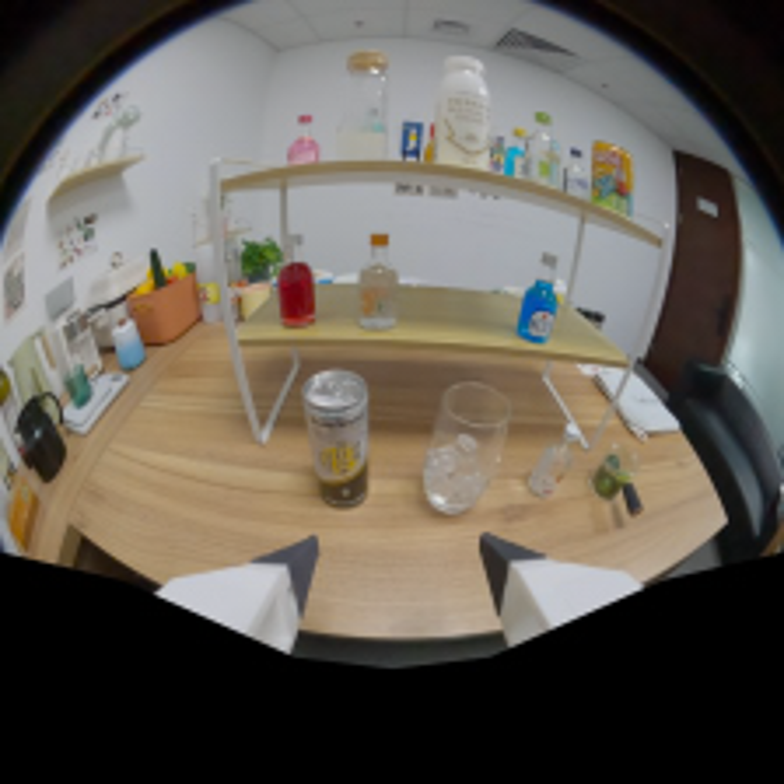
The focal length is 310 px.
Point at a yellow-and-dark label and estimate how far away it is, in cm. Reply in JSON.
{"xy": [337, 439], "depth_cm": 25.0}
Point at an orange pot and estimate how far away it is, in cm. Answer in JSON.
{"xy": [166, 309], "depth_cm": 56.9}
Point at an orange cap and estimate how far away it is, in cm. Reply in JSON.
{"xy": [379, 239], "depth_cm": 26.4}
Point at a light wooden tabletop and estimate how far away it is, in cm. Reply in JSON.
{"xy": [194, 491], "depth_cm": 30.8}
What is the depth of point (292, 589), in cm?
9.1
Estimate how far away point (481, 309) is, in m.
0.381
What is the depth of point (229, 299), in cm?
26.2
